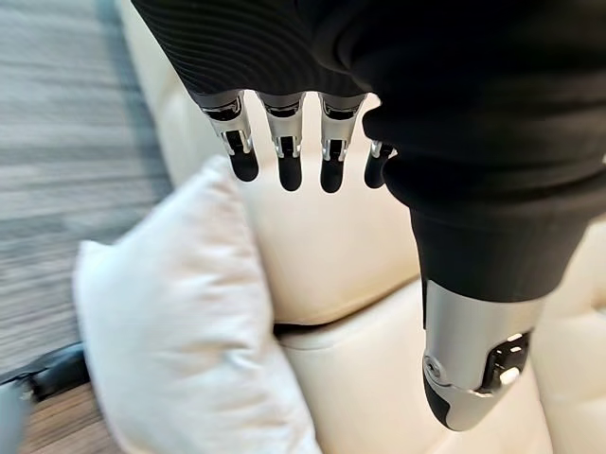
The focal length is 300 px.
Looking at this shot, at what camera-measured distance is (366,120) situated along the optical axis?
0.06 m

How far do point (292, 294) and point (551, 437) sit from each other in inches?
32.55

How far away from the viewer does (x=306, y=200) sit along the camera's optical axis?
0.35 meters

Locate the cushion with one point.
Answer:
(179,321)

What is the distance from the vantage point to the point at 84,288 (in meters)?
0.44

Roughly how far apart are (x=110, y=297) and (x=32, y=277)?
20.8cm

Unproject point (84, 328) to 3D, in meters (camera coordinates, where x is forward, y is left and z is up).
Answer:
(0.442, 0.338, -0.131)

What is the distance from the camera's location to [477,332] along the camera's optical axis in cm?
6.2

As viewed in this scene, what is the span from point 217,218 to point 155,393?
0.22 m

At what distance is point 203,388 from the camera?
0.980ft

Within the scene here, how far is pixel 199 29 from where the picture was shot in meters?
0.07

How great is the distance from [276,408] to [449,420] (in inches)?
10.44

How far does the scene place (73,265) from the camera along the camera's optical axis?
1.636 ft

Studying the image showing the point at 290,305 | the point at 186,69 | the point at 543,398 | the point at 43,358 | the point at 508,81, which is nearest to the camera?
the point at 508,81

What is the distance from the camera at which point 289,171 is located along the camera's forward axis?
0.19 meters

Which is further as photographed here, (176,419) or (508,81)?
(176,419)

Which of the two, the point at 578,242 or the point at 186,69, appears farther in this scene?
the point at 186,69

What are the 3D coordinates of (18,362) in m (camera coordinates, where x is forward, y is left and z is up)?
(0.434, 0.436, -0.182)
